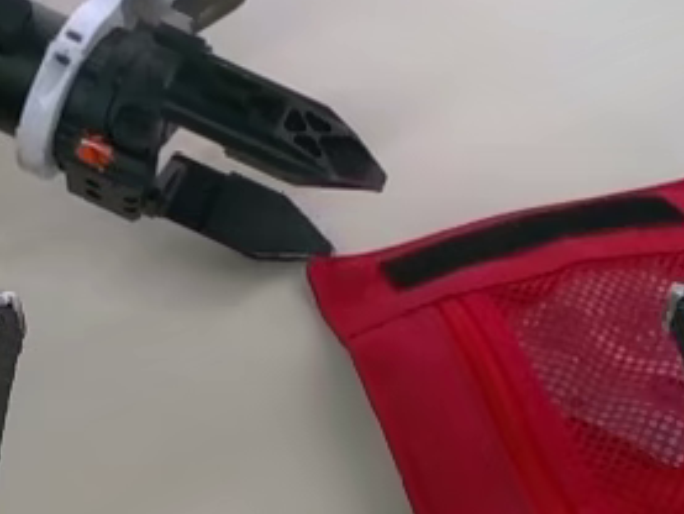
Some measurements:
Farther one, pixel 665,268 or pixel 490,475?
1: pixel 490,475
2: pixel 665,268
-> 2: pixel 665,268
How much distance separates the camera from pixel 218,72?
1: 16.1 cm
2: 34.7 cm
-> 2: 34.7 cm
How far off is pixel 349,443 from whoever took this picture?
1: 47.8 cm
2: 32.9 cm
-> 2: 32.9 cm
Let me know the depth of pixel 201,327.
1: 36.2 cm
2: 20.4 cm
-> 1: 36.2 cm
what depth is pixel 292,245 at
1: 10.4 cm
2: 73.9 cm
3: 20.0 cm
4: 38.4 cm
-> 4: 38.4 cm
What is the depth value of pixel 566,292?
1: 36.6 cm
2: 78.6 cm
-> 1: 36.6 cm
